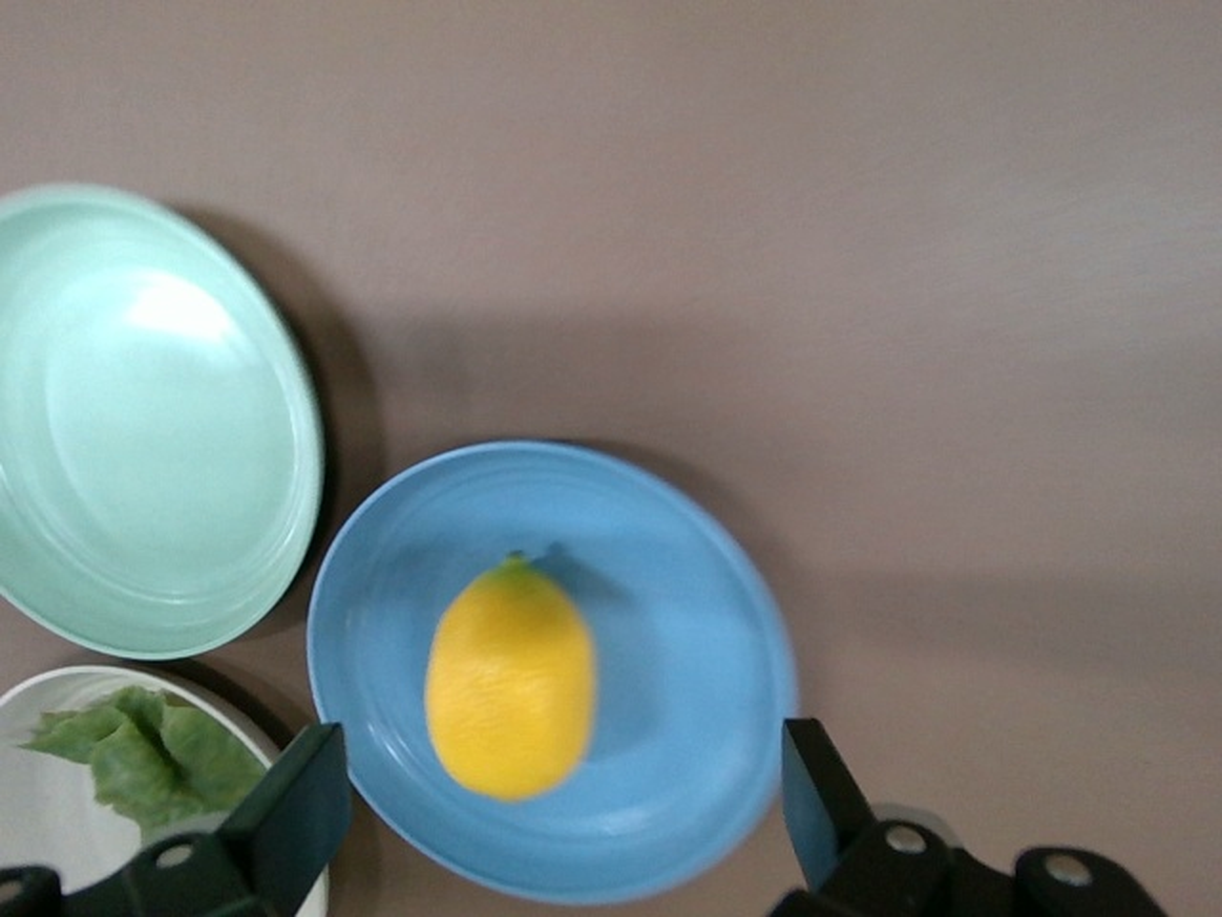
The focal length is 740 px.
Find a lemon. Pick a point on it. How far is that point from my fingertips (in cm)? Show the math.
Where the fingertips would meet: pixel (567, 730), depth ~ 16.4 cm
Lemon: pixel (508, 679), depth ~ 25.7 cm
Ahead = object depth - fingertip depth = 25.7 - 16.4 = 9.3 cm
Right of the fingertips ~ -2.6 cm
Down from the fingertips ~ 1.6 cm
Distance = sqrt(ahead**2 + right**2 + down**2) = sqrt(9.3**2 + (-2.6)**2 + 1.6**2) = 9.8 cm
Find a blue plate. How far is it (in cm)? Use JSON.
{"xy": [669, 572], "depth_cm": 28.6}
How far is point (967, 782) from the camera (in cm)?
29.2
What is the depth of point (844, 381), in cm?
27.0
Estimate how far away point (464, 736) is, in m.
0.260
